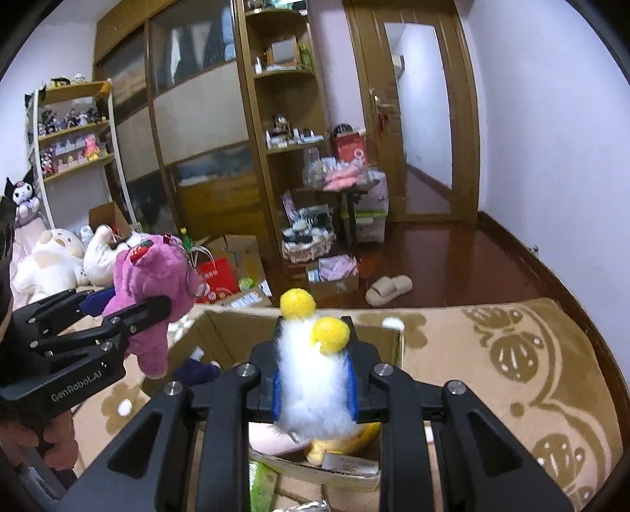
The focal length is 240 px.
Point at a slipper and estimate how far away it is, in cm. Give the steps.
Pixel: (387, 290)
Edges: (381, 277), (393, 299)
Span in the image = √((393 - 381)² + (299 - 277)²) = 25 px
True span ≈ 11.5 cm
Depth = focal length · true span / span in the image = 240 · 11.5 / 25 = 110.4 cm
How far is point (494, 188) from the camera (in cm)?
140.8
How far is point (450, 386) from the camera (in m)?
0.065
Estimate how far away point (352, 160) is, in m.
1.491
